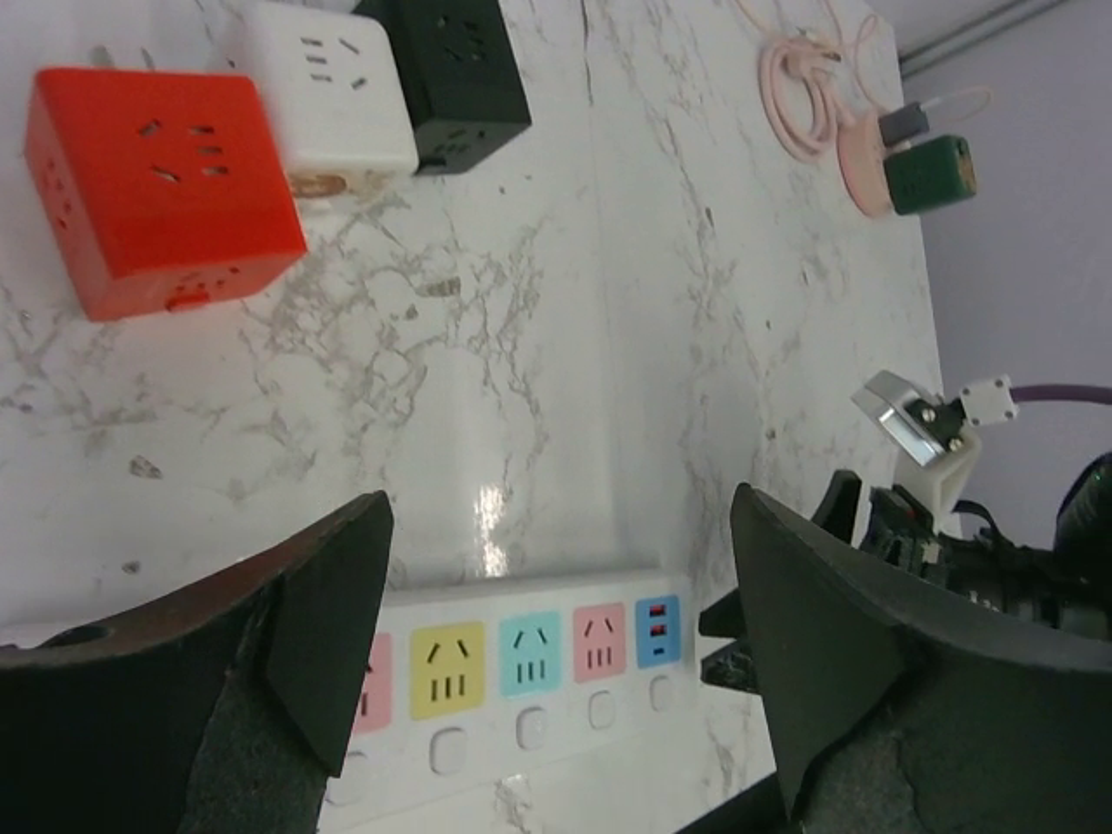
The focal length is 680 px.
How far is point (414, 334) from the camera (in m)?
0.313
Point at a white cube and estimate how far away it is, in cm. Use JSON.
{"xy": [322, 68], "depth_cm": 23.6}
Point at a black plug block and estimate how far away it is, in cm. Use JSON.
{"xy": [454, 52], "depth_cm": 27.3}
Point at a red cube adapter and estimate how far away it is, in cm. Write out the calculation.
Location: (157, 169)
Endpoints: (125, 72), (198, 304)
Apparent size = √((198 − 125)² + (304 − 72)²) = 243 px
Actual size ≈ 7.3 cm
Distance from the camera = focal length × actual size / apparent size = 680 × 7.3 / 243 = 20.4 cm
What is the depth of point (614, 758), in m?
0.361
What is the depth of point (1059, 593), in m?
0.312
